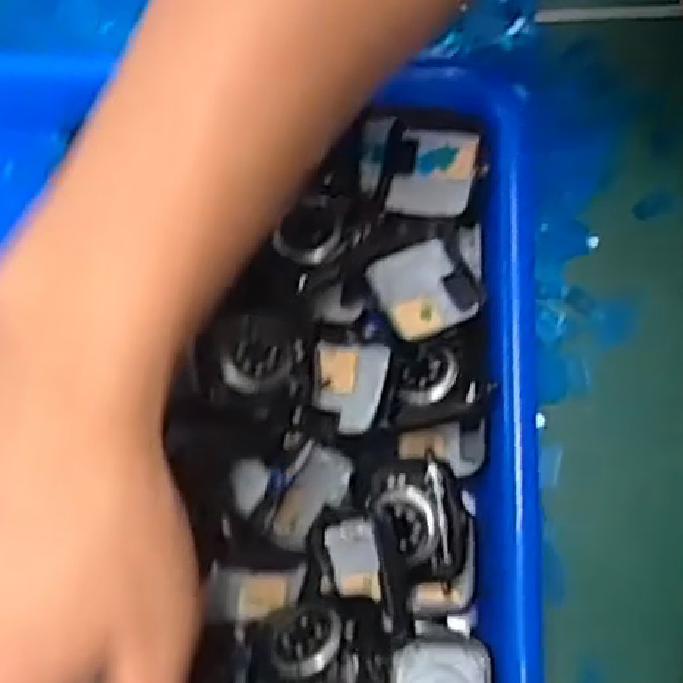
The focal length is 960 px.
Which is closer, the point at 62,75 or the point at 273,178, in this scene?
the point at 273,178

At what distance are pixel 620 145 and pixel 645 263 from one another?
5.0 cm

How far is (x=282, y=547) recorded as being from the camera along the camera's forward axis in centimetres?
32.5

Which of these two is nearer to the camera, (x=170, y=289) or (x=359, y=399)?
(x=170, y=289)

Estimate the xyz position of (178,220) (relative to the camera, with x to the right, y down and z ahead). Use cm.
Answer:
(-4.3, -3.2, 26.3)

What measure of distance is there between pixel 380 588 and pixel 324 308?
0.355ft

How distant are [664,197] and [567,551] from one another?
0.143 meters

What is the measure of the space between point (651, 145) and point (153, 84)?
0.202m

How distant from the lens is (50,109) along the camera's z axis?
388 mm

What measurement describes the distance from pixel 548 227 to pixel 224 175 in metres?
0.151

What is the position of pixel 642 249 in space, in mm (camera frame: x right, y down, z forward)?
(116, -35, 361)

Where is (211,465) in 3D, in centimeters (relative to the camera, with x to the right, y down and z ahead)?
(-4.3, 4.1, 32.4)

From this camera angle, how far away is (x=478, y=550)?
322 mm

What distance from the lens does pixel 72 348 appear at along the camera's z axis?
255mm

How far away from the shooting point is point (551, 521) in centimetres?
33.6

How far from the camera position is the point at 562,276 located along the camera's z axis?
0.363 metres

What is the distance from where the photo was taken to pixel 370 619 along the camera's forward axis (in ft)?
1.004

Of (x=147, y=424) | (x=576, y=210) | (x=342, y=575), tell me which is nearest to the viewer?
(x=147, y=424)

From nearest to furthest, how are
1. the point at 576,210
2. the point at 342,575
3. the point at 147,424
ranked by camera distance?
the point at 147,424
the point at 342,575
the point at 576,210

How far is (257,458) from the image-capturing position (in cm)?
32.8

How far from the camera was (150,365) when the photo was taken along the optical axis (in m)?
0.259

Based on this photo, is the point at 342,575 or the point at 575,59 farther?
the point at 575,59
